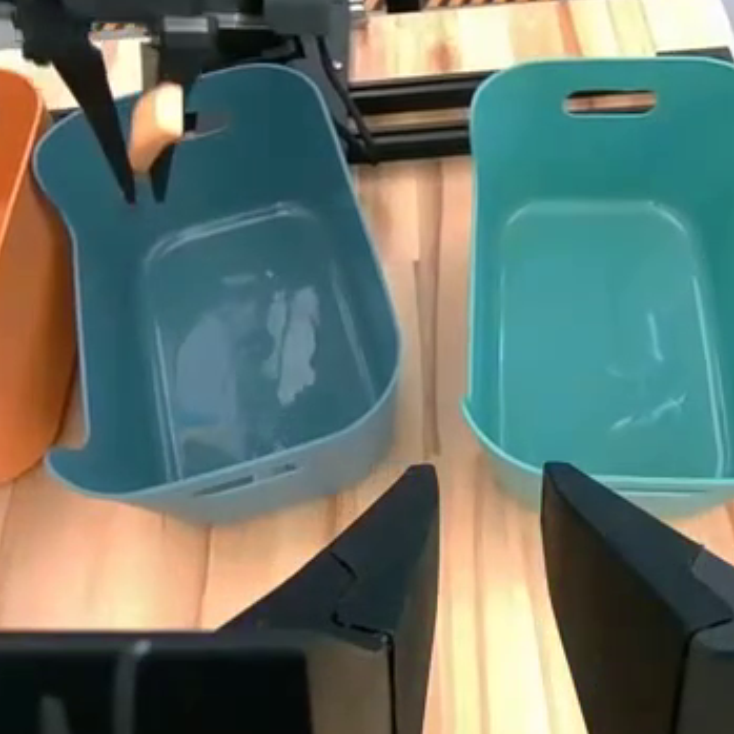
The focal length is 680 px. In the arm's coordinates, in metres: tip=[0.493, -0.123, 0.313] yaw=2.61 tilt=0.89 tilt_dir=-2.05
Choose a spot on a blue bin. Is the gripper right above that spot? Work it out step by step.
Blue bin: pixel (238, 333)
Spot straight below the gripper: (486, 687)
Error right in the picture ≈ -0.168 m
Error up in the picture ≈ 0.231 m
Picture right, in the arm's axes = (cos(yaw), sin(yaw)) = (cos(2.61), sin(2.61)) = (-0.862, 0.507)
Picture up, in the arm's axes = (-sin(yaw), cos(yaw)) = (-0.507, -0.862)
Move = error right × picture right + error up × picture up = -0.168 × (-0.862, 0.507) + 0.231 × (-0.507, -0.862) = (0.028, -0.284) m
Goal = tip + move = (0.493, -0.123) + (0.028, -0.284) = (0.521, -0.407) m
Length of the move = √(0.028² + (-0.284)²) = 0.285 m
Lined up (within 0.02 m)? 0.285 ≥ 0.02, so no
